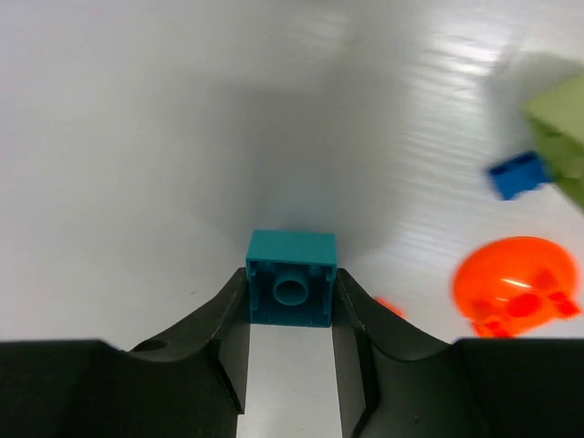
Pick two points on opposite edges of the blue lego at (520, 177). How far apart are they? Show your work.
Physical size ~ 1.2 cm
Edges: (512, 159), (526, 190)
Apparent size = sqrt((526 - 512)**2 + (190 - 159)**2) = 34 px
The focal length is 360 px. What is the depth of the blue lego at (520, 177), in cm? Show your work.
Distance from the camera = focal length * physical size / apparent size = 360 * 1.2 / 34 = 12.7 cm
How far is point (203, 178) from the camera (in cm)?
14.4
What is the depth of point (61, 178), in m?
0.154
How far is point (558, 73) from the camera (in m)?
0.107
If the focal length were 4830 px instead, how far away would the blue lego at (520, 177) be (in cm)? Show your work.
Distance from the camera = focal length * physical size / apparent size = 4830 * 1.2 / 34 = 170.5 cm
